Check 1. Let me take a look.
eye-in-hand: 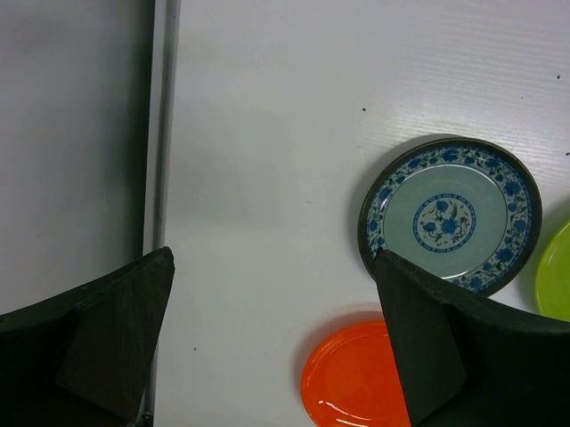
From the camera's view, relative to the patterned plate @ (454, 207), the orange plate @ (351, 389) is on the left.
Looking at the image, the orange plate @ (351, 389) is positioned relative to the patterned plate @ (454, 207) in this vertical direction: down.
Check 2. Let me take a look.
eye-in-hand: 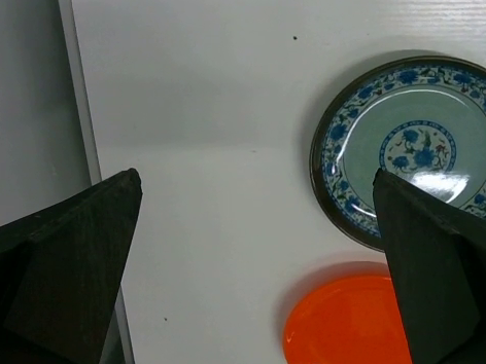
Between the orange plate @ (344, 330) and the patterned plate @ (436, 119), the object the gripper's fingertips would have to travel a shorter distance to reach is the patterned plate.
